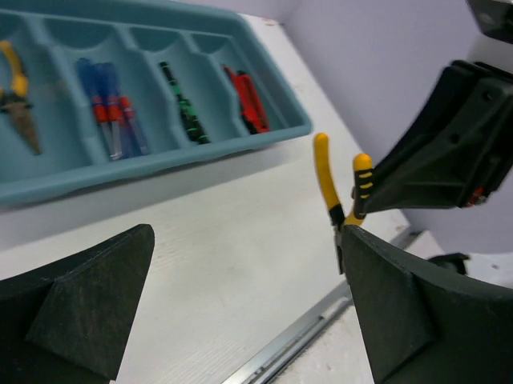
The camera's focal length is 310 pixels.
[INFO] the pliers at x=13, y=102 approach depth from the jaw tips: 0.23 meters
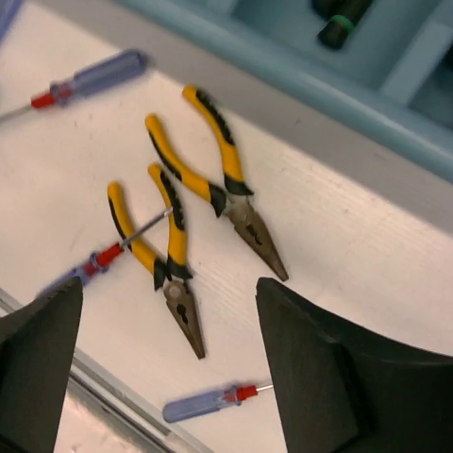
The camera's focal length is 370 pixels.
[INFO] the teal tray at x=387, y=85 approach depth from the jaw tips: 0.12 meters
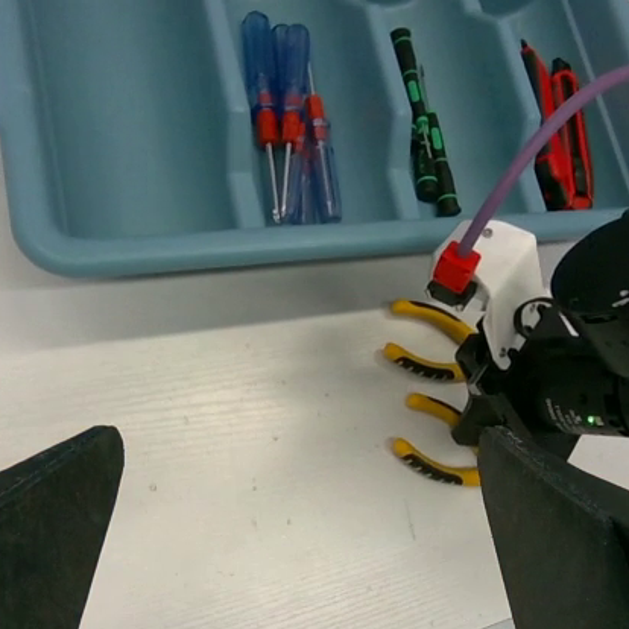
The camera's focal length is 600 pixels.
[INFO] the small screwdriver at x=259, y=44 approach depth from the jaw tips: 0.39 meters
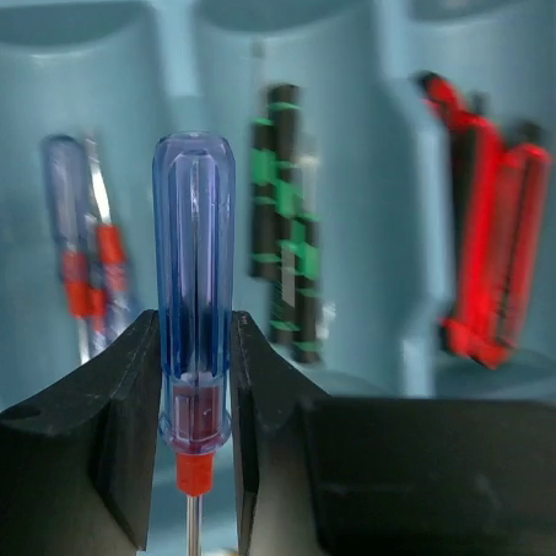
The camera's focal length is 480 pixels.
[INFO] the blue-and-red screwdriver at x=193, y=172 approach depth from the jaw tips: 0.01 meters
